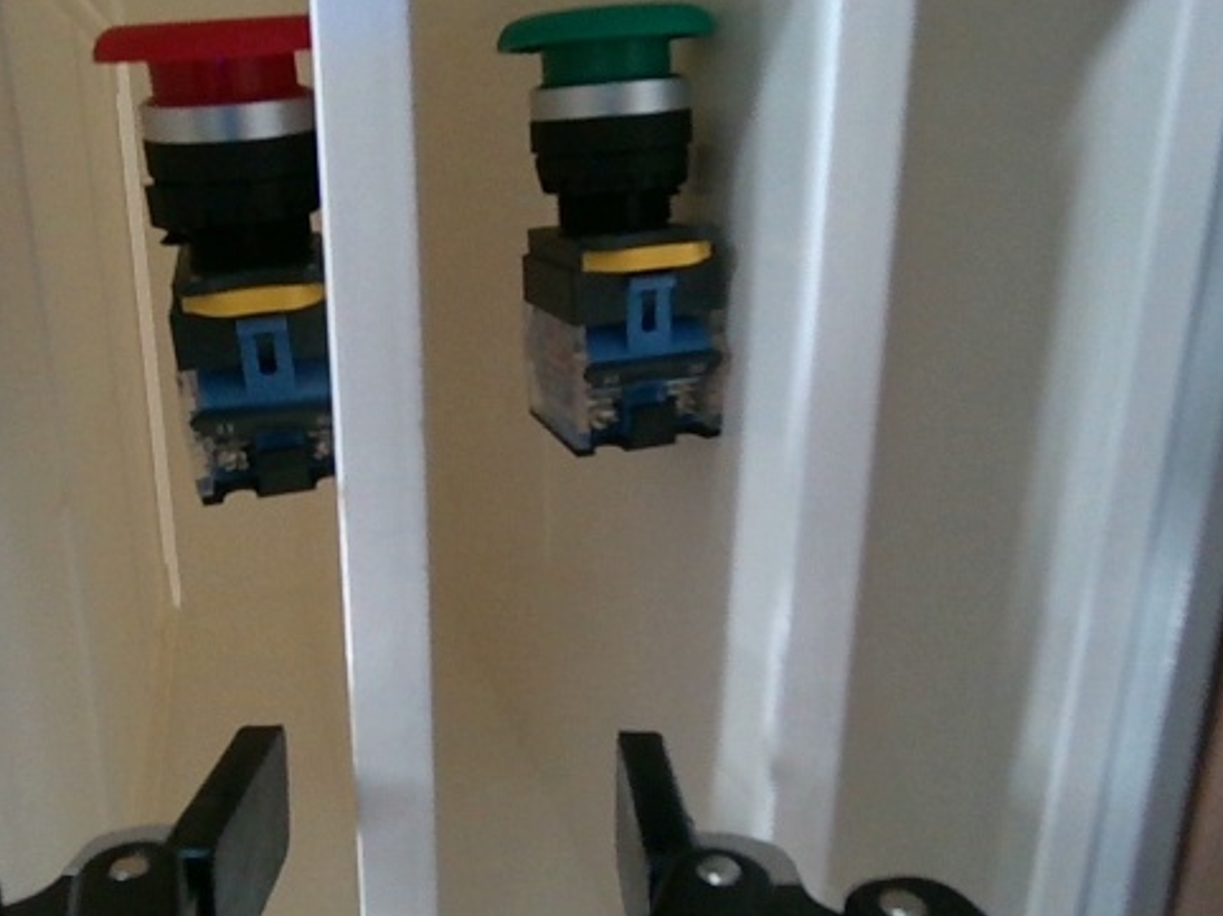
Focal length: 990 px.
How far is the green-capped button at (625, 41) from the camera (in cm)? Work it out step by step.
True span ≈ 3.3 cm
Endpoints: (504, 52), (693, 36)
Apparent span = sqrt((693 - 504)^2 + (52 - 36)^2) = 190 px
Distance = focal length * true span / apparent span = 990 * 3.3 / 190 = 17.2 cm
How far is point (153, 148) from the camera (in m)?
0.154
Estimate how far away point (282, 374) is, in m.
0.162
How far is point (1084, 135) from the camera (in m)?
0.175
